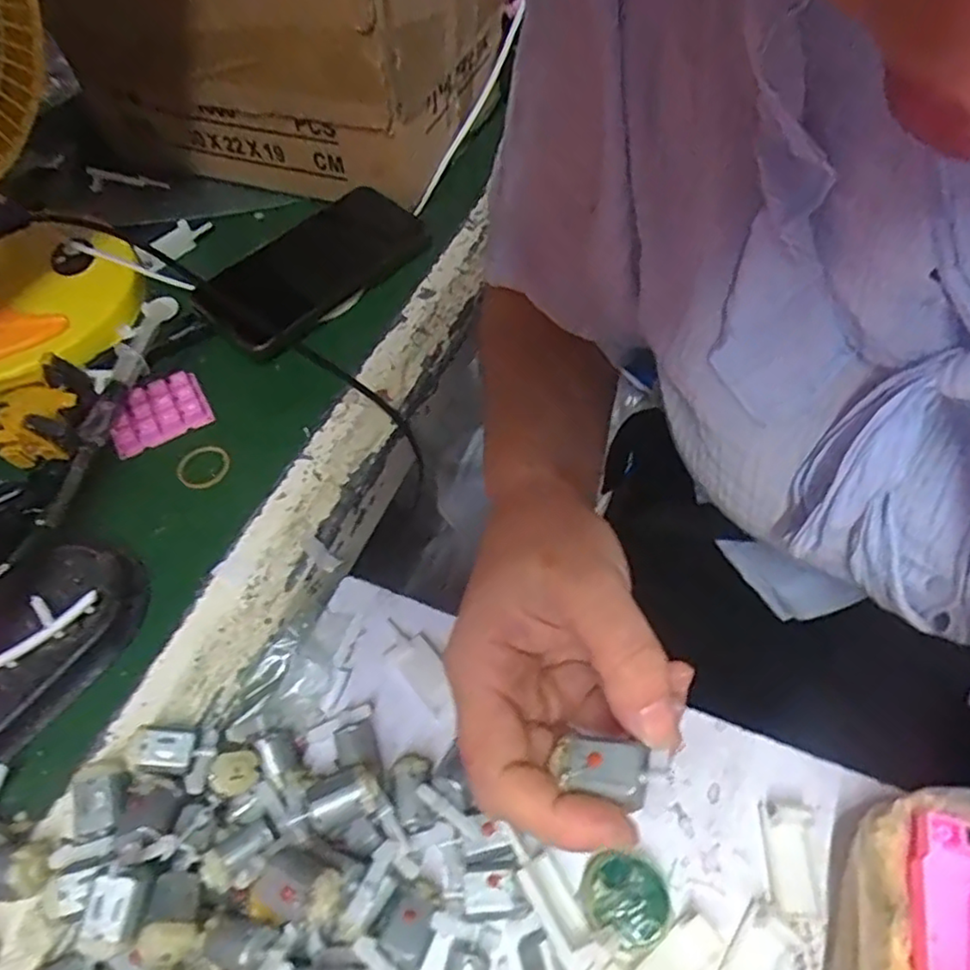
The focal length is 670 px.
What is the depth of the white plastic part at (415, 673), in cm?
32.3
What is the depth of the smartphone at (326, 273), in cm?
47.5
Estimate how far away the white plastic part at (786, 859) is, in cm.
27.0
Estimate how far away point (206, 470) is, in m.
0.40
